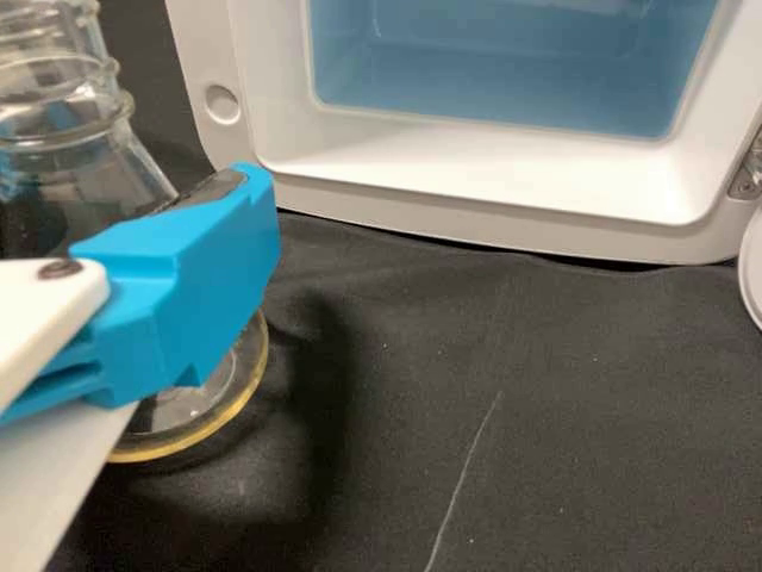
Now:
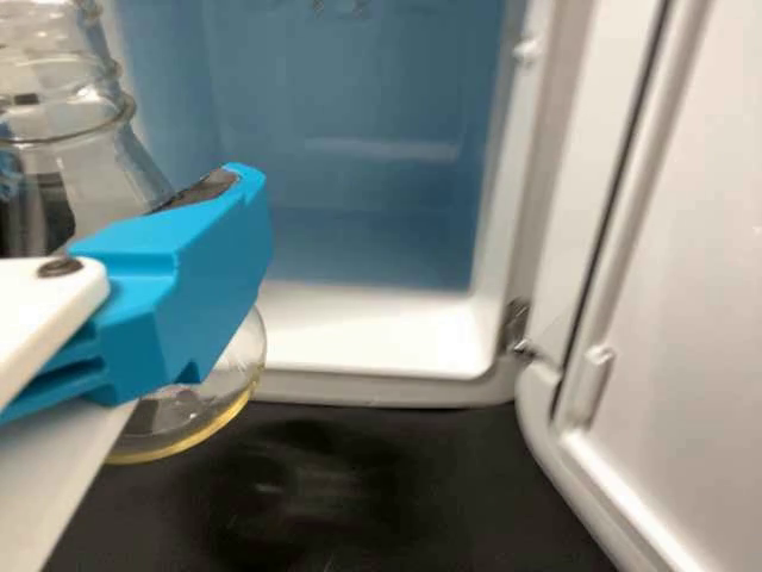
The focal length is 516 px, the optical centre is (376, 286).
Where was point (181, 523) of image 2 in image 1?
[330, 334]
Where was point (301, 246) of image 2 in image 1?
[452, 82]
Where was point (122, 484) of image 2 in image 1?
[266, 291]
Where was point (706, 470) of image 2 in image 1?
out of view
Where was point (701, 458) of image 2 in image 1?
out of view
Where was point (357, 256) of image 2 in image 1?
[519, 96]
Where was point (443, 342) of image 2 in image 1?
[636, 186]
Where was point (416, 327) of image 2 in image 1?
[599, 169]
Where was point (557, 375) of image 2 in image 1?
out of view
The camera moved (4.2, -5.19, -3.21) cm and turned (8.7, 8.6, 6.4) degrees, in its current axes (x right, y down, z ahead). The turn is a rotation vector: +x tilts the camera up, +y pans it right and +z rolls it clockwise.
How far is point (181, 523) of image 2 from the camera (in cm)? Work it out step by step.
Same point in image 1: (330, 334)
Lens distortion: small
With the camera's turn undone = (330, 334) rotated by (-8.7, -8.6, -6.4) degrees = (258, 427)
Disparity in y = 427 - 523 = -96 px
Pixels from centre = 427 - 286 = 141 px
Depth = (focal length × move down - pixels from centre × move ahead) / disparity = (516 × (-5.19) - 141 × (-3.21)) / (-96) = (-2678.04 - (-452.61)) / (-96) = -2225.43 / (-96) = 23.2 cm
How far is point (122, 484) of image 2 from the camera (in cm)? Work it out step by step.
Same point in image 1: (266, 291)
Lens distortion: small
With the camera's turn undone = (266, 291) rotated by (-8.7, -8.6, -6.4) degrees = (185, 390)
Disparity in y = 390 - 484 = -94 px
Pixels from centre = 390 - 286 = 104 px
Depth = (focal length × move down - pixels from centre × move ahead) / disparity = (516 × (-5.19) - 104 × (-3.21)) / (-94) = (-2678.04 - (-333.84)) / (-94) = -2344.2 / (-94) = 24.9 cm
